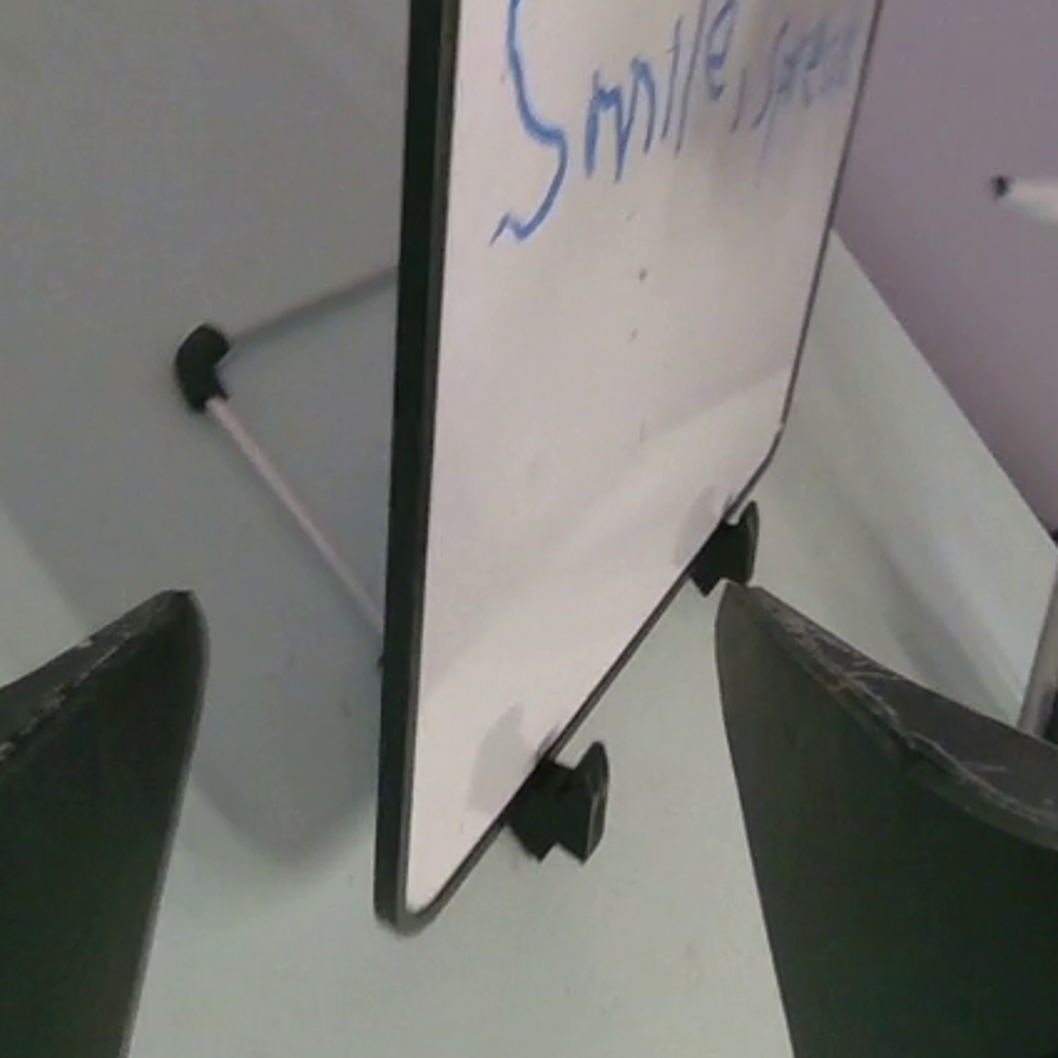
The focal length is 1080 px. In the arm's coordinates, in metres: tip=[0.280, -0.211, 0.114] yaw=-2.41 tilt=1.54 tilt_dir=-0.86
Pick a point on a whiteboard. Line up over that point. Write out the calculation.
Whiteboard: pixel (648, 11)
Where the gripper would land: (113, 842)
Error right in the image ~ 0.010 m
Error up in the image ~ 0.113 m
Image right, in the arm's axes = (cos(yaw), sin(yaw)) = (cos(-2.41), sin(-2.41)) = (-0.744, -0.668)
Image up, in the arm's axes = (-sin(yaw), cos(yaw)) = (0.668, -0.744)
Move = error right * image right + error up * image up = 0.010 * (-0.744, -0.668) + 0.113 * (0.668, -0.744) = (0.068, -0.091) m
New position = tip + move = (0.280, -0.211) + (0.068, -0.091) = (0.348, -0.302) m
Distance to move = sqrt(0.068**2 + (-0.091)**2) = 0.114 m
Lined up before the move (within 0.02 m)? 0.114 >= 0.02, so no
